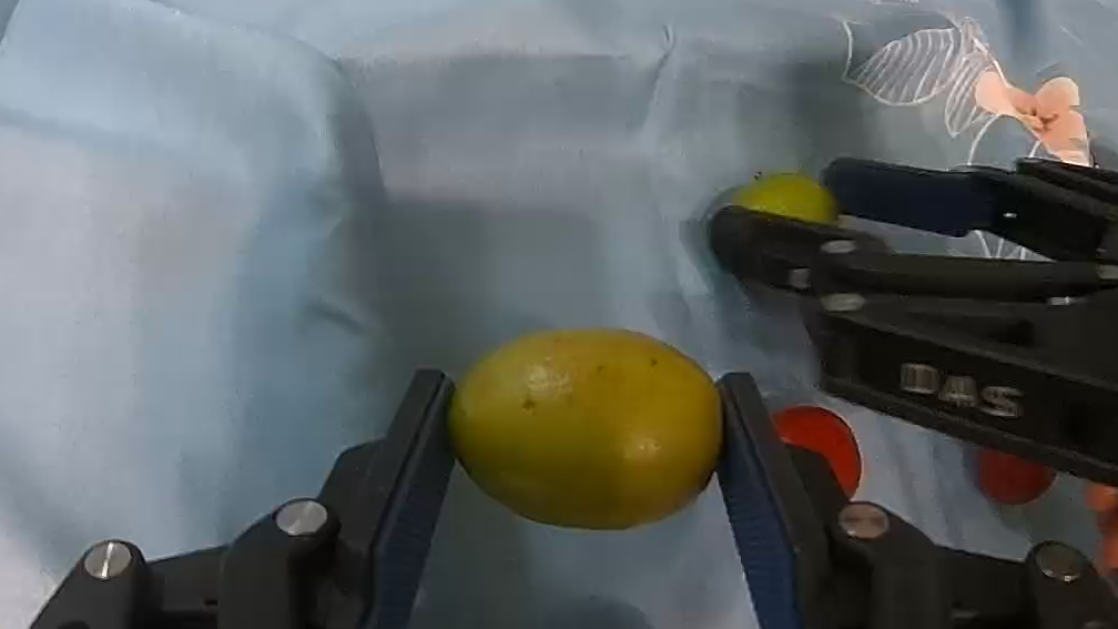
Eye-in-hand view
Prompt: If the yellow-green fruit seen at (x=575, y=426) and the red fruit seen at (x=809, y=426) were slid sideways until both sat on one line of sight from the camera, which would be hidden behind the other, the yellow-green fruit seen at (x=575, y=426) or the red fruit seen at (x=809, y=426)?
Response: the red fruit

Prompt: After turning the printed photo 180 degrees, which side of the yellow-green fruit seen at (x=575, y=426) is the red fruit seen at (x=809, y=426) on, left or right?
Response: left

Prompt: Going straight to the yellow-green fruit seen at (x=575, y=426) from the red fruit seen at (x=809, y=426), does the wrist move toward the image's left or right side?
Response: left

